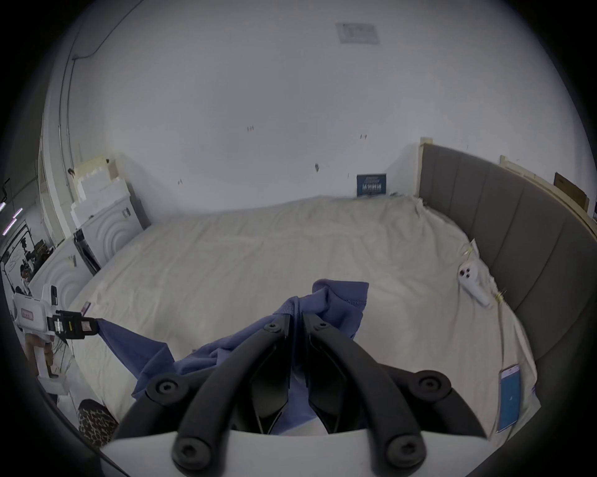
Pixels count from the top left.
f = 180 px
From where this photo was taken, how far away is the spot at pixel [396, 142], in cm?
Approximately 78.3 cm.
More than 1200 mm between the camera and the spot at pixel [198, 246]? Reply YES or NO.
NO.
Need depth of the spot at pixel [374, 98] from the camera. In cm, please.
Approximately 67.0 cm.
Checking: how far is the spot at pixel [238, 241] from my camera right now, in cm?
Approximately 70.0 cm.
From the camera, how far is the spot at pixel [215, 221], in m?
Approximately 0.948 m.
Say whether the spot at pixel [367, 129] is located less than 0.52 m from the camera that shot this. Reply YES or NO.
NO.
